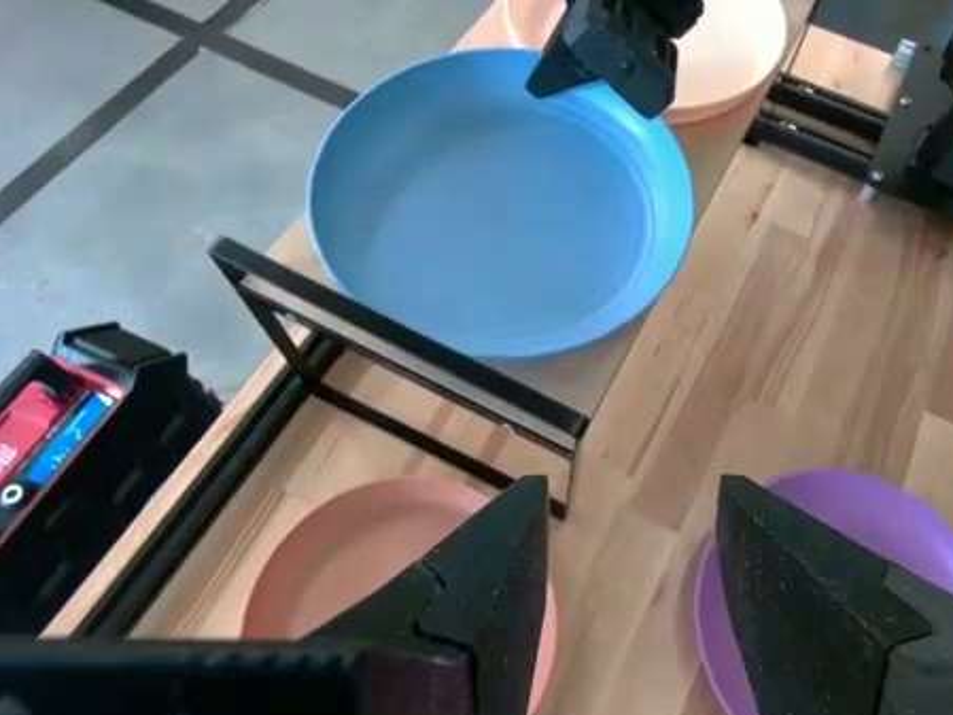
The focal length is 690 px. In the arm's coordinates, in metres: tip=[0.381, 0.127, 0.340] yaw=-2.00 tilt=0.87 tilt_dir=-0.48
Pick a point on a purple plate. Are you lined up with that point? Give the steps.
Purple plate: pixel (856, 501)
Going straight down, the gripper lands at: (568, 705)
Offset right in the picture ~ 0.196 m
Offset up in the picture ~ 0.126 m
Picture right, in the arm's axes = (cos(yaw), sin(yaw)) = (cos(-2.00), sin(-2.00)) = (-0.416, -0.909)
Picture up, in the arm's axes = (-sin(yaw), cos(yaw)) = (0.909, -0.416)
Move = offset right * picture right + offset up * picture up = 0.196 * (-0.416, -0.909) + 0.126 * (0.909, -0.416) = (0.033, -0.231) m
Goal = tip + move = (0.381, 0.127) + (0.033, -0.231) = (0.414, -0.104) m
Distance to move = sqrt(0.033**2 + (-0.231)**2) = 0.233 m
Lined up (within 0.02 m)? 0.233 >= 0.02, so no
